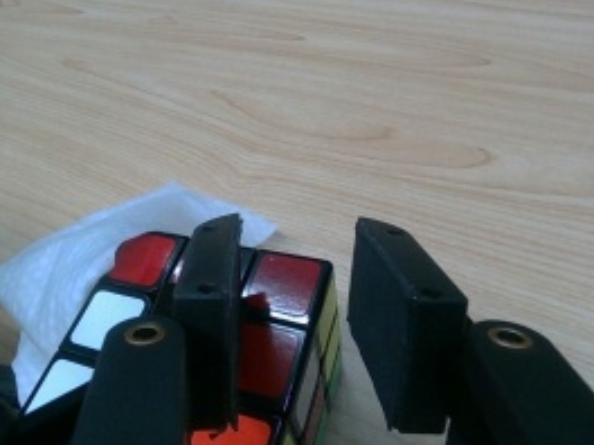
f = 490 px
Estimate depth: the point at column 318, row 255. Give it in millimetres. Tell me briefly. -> It's 184 mm away.
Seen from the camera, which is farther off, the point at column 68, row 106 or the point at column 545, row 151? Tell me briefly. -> The point at column 68, row 106 lies farther out.
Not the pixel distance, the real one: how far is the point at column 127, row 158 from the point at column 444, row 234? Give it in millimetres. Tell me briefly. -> Around 150 mm.
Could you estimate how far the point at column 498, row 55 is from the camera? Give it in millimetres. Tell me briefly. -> The depth is 248 mm.
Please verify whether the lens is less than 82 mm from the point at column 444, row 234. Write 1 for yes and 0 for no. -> 0
